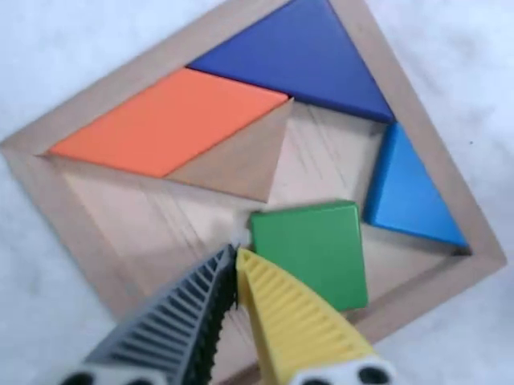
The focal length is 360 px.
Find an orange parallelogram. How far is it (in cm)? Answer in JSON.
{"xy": [164, 119], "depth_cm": 11.2}
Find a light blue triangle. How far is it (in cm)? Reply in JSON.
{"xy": [405, 192], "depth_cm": 11.7}
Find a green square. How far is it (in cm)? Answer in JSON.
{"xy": [309, 249], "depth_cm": 12.0}
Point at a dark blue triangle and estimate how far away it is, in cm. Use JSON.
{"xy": [301, 60], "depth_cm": 11.2}
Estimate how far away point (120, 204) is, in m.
0.12
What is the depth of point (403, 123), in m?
0.12
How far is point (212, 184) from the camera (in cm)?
11.5
